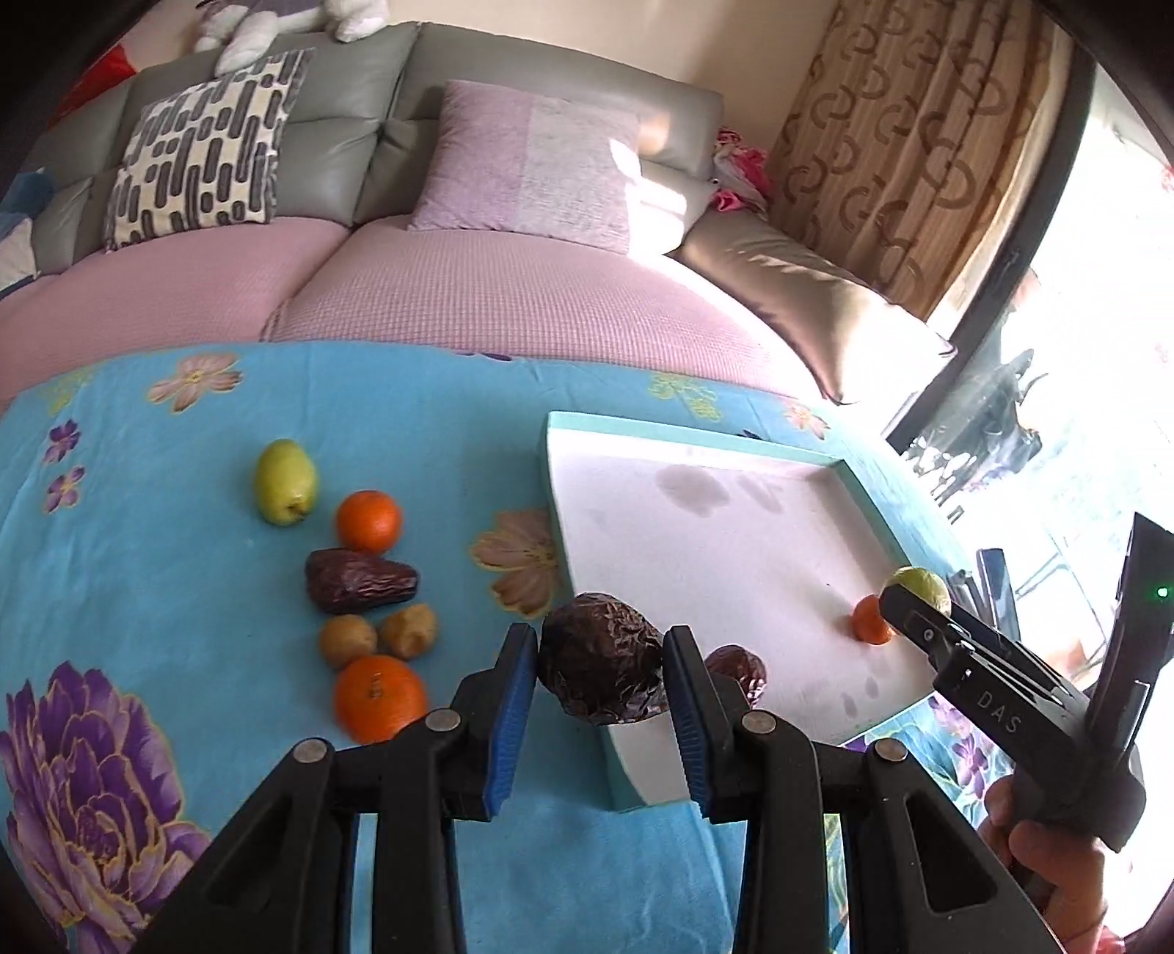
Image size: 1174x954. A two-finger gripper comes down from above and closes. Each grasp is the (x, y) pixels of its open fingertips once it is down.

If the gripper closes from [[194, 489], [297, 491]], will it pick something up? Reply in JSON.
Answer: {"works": false, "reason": "finger_hits_object"}

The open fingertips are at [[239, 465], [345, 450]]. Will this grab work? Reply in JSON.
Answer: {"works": false, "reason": "slips"}

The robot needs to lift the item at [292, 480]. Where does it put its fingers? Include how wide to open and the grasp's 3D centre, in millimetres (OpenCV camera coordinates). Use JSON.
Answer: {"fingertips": [[241, 508], [335, 476]], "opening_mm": 60, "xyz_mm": [-169, -14, 206]}

